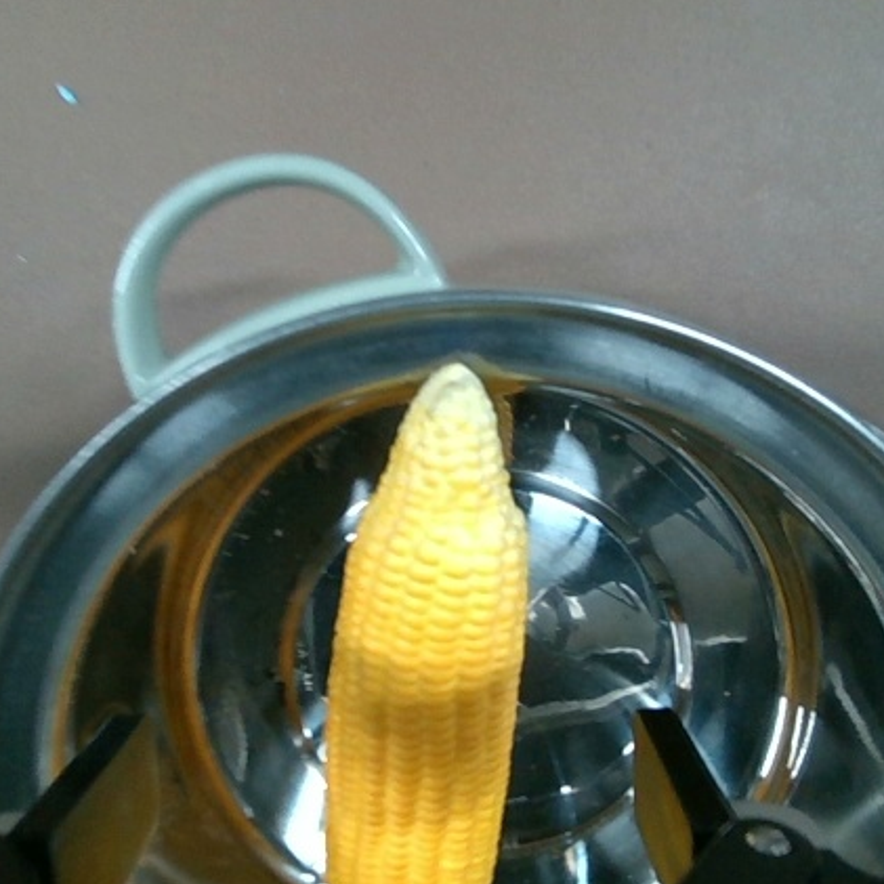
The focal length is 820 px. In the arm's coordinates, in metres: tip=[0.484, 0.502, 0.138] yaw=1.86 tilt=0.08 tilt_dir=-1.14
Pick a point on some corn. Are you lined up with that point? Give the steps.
Corn: pixel (427, 633)
Going straight down, the gripper lands at: (401, 711)
Gap right in the picture ≈ 0.006 m
Gap up in the picture ≈ 0.018 m
Picture right, in the arm's axes = (cos(yaw), sin(yaw)) = (cos(1.86), sin(1.86)) = (-0.285, 0.958)
Picture up, in the arm's axes = (-sin(yaw), cos(yaw)) = (-0.958, -0.285)
Move = gap right * picture right + gap up * picture up = 0.006 * (-0.285, 0.958) + 0.018 * (-0.958, -0.285) = (-0.019, 0.001) m
Goal = tip + move = (0.484, 0.502) + (-0.019, 0.001) = (0.465, 0.503) m
Length of the move = sqrt((-0.019)^2 + 0.001^2) = 0.019 m
Lined up (within 0.02 m)? 0.019 < 0.02, so yes
